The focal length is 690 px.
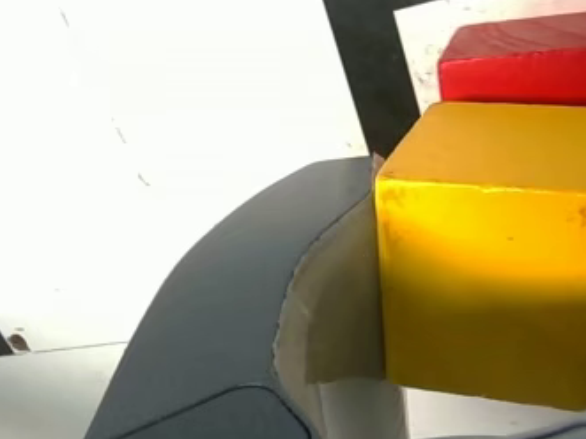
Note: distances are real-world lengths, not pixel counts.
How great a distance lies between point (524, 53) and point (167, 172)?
0.419ft

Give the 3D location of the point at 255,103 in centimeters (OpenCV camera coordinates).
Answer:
(-1.0, -3.4, 20.8)

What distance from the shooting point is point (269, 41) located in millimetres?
198

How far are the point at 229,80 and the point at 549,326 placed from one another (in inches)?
5.29

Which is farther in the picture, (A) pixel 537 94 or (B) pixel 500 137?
(A) pixel 537 94

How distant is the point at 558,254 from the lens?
96 mm

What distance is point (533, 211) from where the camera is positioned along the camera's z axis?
9.6cm

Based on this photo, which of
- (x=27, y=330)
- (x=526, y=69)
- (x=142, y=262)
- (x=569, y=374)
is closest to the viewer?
(x=569, y=374)

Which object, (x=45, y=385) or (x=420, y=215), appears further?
(x=45, y=385)

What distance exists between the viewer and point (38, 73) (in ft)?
0.748

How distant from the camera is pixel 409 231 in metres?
0.104

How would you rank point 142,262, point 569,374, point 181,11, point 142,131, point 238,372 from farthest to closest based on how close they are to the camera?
1. point 142,262
2. point 142,131
3. point 181,11
4. point 569,374
5. point 238,372

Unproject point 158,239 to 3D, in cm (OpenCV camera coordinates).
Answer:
(-4.5, 0.7, 24.3)

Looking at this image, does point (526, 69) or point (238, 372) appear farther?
point (526, 69)

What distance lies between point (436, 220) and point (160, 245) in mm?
157

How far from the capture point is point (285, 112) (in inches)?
8.12

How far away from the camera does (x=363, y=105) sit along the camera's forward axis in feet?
0.646

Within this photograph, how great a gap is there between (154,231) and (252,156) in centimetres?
4.8

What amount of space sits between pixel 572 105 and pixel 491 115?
0.080 feet

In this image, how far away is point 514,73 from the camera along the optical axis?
0.140 meters

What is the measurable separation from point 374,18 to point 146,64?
7.2cm

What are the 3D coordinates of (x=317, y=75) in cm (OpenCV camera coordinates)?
(0.7, -4.1, 19.8)

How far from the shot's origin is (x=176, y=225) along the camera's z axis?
0.782 feet
